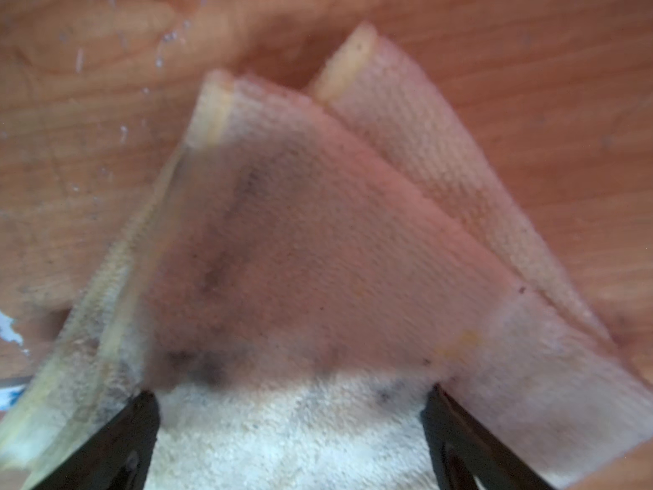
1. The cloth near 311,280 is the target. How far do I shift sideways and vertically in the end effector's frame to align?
Right: 5 mm, up: 42 mm.
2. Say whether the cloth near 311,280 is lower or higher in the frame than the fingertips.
Higher.
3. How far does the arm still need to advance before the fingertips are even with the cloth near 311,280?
Approx. 8 mm.
